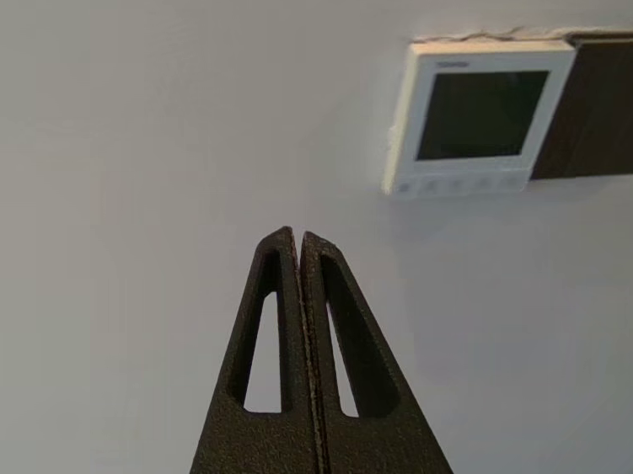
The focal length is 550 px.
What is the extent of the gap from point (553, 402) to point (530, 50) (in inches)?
14.21

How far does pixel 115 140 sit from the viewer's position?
0.927ft

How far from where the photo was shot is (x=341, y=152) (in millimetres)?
328

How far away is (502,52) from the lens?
306 mm

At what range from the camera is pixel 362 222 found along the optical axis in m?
0.363

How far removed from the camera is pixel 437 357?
1.502 feet

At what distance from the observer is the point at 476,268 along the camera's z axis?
0.412 meters

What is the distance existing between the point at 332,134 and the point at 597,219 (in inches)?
8.59

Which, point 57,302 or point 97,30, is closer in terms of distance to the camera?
point 97,30

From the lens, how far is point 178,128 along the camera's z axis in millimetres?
289

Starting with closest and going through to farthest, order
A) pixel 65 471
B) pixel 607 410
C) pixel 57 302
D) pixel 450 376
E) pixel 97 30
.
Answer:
pixel 97 30
pixel 57 302
pixel 65 471
pixel 450 376
pixel 607 410

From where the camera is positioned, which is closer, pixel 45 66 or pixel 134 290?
pixel 45 66

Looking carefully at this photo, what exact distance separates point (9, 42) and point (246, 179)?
0.139 metres

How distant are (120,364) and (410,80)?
26.2 cm

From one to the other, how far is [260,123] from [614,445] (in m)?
0.558

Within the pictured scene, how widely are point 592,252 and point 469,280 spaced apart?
0.097 meters

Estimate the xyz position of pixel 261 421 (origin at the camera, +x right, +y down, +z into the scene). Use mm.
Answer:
(-8, 28, 80)

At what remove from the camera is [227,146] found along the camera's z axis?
0.304m

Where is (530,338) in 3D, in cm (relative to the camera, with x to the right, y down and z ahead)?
(17.6, 8.5, 47.4)

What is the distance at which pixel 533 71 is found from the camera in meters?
0.316

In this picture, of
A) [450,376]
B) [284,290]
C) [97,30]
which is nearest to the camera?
[284,290]

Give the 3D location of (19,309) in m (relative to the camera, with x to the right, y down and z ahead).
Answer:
(-0.185, 0.045, 0.321)

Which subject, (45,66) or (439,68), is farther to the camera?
(439,68)
